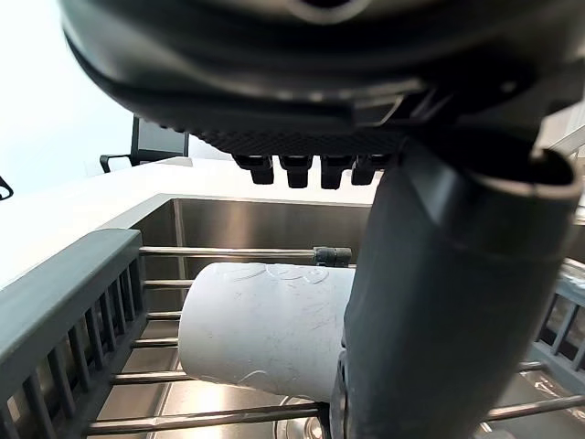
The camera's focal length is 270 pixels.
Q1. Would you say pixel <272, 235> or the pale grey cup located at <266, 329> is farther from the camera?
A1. Pixel <272, 235>.

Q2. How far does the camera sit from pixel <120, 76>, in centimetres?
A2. Around 4.5cm.

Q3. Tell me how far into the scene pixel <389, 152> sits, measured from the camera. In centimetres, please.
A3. Around 6.5cm.

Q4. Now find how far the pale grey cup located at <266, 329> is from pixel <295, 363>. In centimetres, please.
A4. Around 2.1cm.

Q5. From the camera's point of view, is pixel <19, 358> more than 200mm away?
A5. No.

